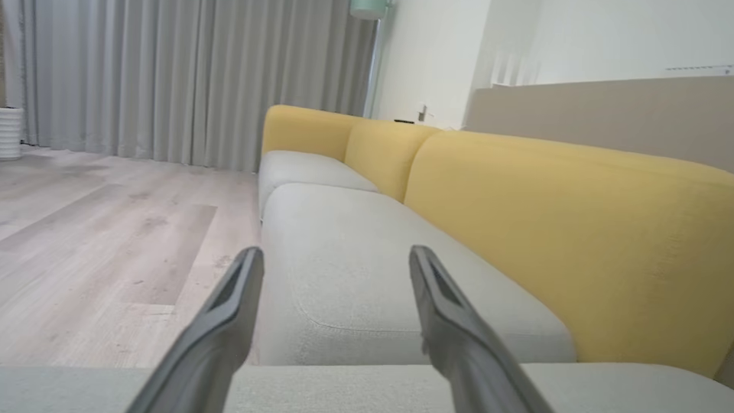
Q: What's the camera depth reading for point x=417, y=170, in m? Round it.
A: 1.6
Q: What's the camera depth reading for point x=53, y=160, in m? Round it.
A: 2.6
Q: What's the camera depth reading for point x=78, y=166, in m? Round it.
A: 2.5
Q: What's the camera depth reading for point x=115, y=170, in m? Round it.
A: 2.6
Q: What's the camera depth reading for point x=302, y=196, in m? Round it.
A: 1.3
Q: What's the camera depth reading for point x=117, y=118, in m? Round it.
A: 3.1
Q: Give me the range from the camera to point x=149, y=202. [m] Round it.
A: 2.1
